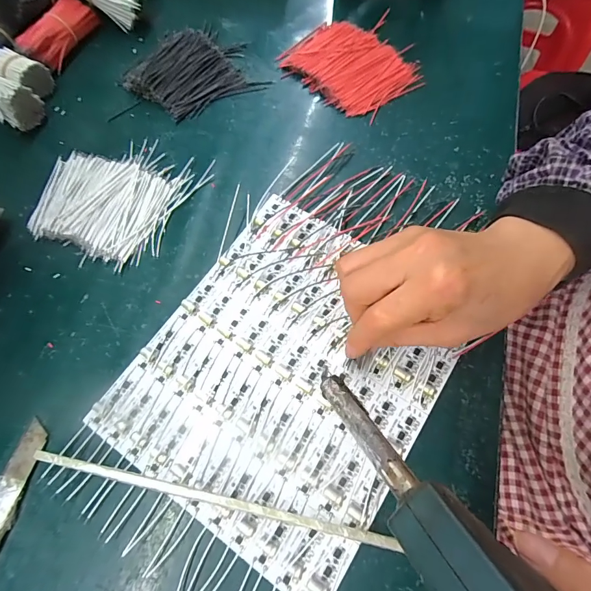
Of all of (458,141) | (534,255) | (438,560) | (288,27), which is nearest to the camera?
(438,560)

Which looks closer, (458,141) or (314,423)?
(314,423)

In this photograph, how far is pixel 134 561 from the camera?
229 mm

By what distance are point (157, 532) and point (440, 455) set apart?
0.620 ft

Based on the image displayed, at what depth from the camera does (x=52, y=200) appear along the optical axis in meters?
0.33

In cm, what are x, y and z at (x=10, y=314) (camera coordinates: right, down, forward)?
(-22.5, 1.5, 29.5)

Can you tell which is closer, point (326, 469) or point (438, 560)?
point (438, 560)

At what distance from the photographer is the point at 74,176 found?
0.34 metres

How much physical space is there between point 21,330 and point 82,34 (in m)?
0.34

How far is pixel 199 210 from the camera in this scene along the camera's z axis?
330 mm

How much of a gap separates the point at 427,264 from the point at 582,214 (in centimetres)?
11.3

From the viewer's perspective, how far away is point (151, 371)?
27.0cm

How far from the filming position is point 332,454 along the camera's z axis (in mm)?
250

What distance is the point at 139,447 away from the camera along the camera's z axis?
25.1 centimetres

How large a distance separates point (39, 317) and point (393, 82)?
0.39 m

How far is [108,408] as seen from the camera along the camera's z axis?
263mm

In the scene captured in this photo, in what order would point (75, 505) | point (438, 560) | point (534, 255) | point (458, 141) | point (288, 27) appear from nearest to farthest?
point (438, 560), point (534, 255), point (75, 505), point (458, 141), point (288, 27)

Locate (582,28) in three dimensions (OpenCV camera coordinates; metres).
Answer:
(0.682, -0.635, 0.889)

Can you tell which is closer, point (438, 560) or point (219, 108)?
point (438, 560)

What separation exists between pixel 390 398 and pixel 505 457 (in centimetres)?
15.3

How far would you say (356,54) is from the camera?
1.249ft

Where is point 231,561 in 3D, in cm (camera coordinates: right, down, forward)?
(-3.9, 16.0, 22.6)

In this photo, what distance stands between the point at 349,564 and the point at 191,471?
4.44 inches
